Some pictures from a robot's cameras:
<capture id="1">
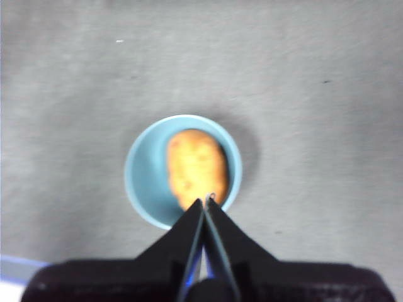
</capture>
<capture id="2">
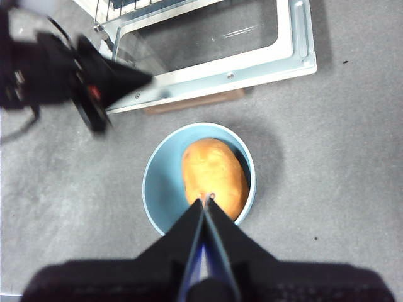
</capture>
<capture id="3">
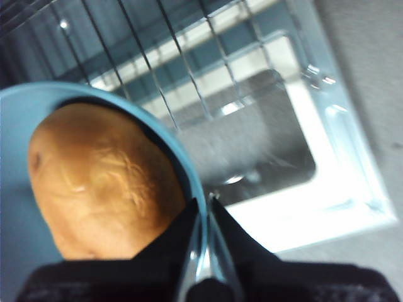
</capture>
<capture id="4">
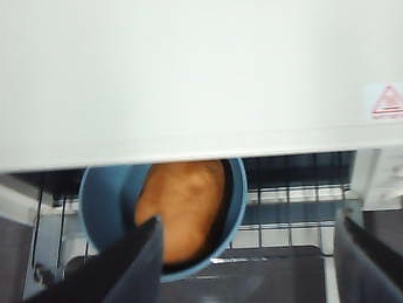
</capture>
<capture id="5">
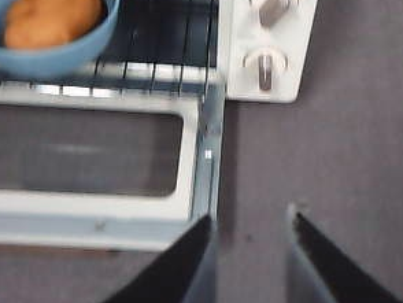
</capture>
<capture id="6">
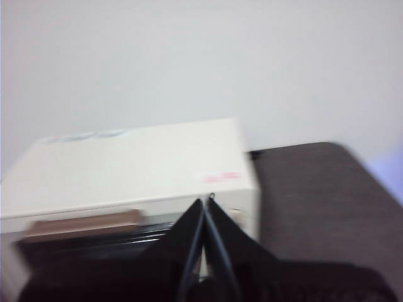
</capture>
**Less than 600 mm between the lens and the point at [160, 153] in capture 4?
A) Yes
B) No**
A)

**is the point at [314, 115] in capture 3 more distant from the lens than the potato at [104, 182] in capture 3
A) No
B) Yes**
B)

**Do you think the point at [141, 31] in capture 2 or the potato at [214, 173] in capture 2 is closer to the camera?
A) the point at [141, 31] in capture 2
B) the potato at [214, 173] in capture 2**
B)

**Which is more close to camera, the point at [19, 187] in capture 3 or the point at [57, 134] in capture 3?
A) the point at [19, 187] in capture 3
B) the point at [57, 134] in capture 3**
B)

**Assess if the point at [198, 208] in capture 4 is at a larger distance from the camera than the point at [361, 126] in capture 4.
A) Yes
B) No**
A)

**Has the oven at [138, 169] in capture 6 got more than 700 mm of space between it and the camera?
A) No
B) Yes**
A)

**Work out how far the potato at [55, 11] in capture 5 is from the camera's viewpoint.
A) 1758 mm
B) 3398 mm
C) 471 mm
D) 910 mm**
C)

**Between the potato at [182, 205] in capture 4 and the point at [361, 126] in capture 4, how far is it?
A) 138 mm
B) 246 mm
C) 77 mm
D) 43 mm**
A)

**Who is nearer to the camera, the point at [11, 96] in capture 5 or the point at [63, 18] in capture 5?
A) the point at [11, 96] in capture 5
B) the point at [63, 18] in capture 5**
B)

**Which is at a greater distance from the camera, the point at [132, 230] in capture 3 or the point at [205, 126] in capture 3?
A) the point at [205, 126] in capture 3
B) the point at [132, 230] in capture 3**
A)

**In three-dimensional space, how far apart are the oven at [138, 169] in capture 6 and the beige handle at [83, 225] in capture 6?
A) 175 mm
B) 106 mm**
B)

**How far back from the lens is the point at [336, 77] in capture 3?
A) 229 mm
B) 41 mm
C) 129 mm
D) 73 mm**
A)

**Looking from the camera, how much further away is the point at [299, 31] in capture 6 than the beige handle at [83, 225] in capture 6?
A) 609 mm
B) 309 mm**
B)

